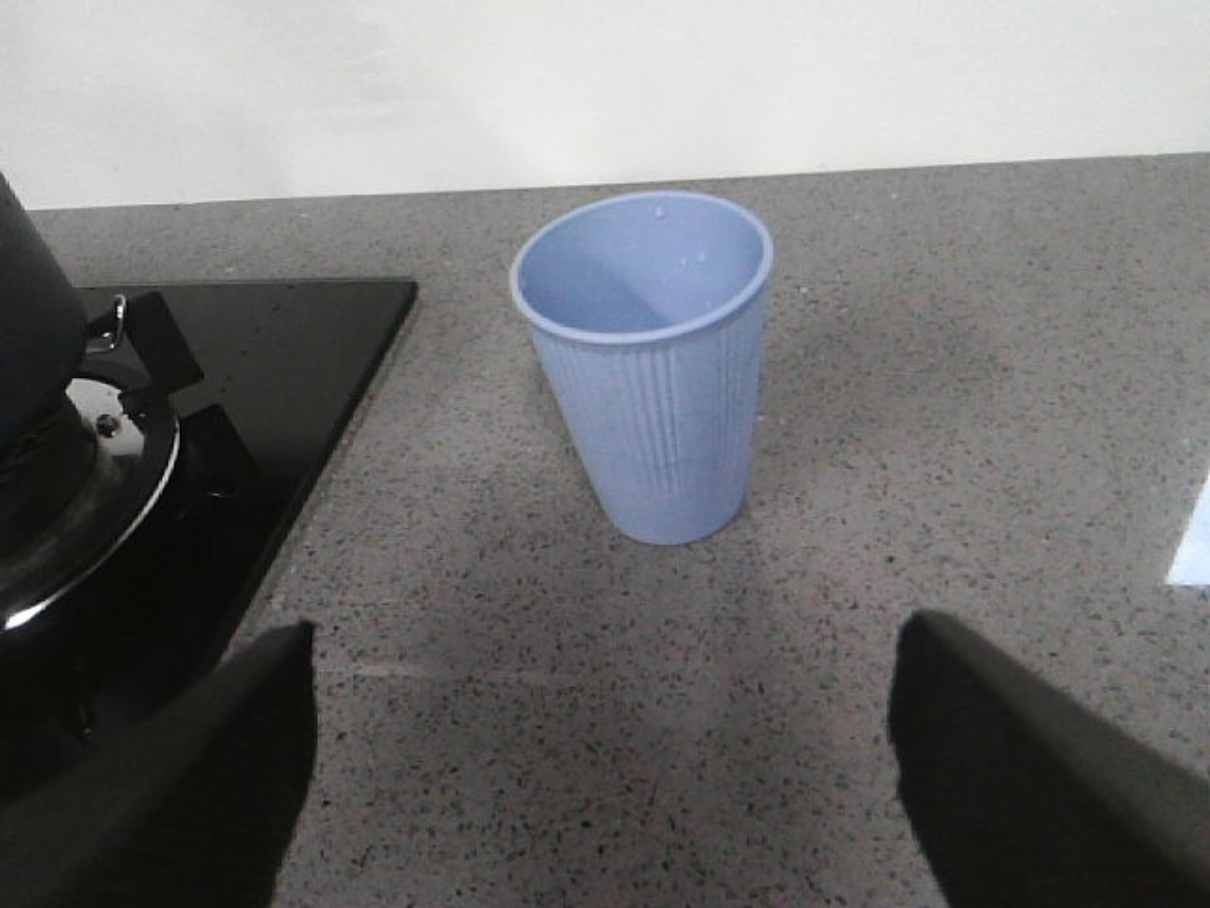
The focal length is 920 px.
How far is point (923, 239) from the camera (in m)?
0.456
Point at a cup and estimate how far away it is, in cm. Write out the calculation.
Location: (639, 288)
Edge pixels: (614, 524), (649, 191)
Size in the image = sqrt((649 - 614)^2 + (524 - 191)^2) = 335 px
True size ≈ 11.8 cm
Distance from the camera = focal length * true size / size in the image = 920 * 11.8 / 335 = 32.4 cm
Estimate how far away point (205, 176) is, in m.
0.586
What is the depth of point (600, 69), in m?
0.494
